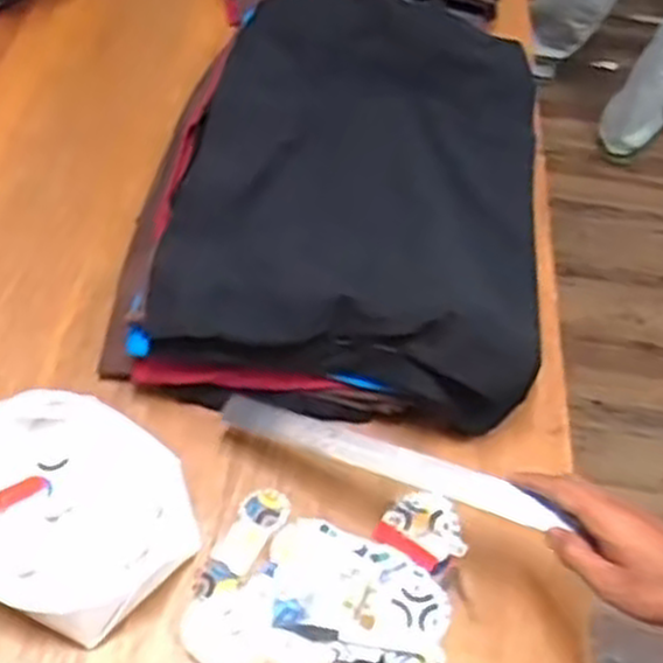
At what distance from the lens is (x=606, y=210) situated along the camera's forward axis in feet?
7.083

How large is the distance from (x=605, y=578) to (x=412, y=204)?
39.8 cm

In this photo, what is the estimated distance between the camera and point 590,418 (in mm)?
1790

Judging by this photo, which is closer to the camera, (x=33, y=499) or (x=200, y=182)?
(x=33, y=499)

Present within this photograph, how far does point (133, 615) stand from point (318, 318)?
0.893ft

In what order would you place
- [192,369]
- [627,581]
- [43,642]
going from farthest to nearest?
[192,369] > [43,642] > [627,581]

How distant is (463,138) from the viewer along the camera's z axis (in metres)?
0.961

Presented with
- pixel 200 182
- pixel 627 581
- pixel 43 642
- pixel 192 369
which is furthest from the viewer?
pixel 200 182

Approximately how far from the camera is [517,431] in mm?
810

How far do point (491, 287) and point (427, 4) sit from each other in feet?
1.466

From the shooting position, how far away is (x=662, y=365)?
1.890m

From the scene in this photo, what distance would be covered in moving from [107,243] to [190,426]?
0.217 meters

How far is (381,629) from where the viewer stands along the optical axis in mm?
707

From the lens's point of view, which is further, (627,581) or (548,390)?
(548,390)

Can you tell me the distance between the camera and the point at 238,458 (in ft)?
2.563

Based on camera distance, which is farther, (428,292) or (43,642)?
(428,292)

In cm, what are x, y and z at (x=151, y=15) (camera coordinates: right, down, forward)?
(-22.6, -39.5, 112.1)

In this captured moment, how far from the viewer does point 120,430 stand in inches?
29.83

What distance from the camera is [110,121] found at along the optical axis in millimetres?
998

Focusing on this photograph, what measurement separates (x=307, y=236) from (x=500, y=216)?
0.229 meters

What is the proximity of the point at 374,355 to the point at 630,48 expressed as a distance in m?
2.094

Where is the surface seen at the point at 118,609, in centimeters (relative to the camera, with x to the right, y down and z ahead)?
(-16.2, 21.1, 69.0)

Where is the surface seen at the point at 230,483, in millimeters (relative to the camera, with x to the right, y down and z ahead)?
(-85, 128, 764)
